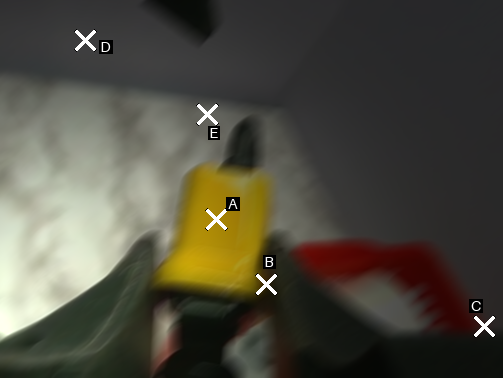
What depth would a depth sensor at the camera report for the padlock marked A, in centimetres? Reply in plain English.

The padlock marked A sits 12.6cm from the camera.

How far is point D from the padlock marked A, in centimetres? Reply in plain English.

Point D and the padlock marked A sit about 74.9cm from each other.

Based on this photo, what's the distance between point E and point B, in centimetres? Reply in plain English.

A straight line from point E to point B would be 82.6cm long.

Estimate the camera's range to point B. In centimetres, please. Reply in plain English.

In camera coordinates, point B has a depth of 12.7cm.

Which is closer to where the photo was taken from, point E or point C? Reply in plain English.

Between point E and point C, the one that comes first in depth is point C.

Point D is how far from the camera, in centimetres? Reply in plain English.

The depth of point D is 78.4cm.

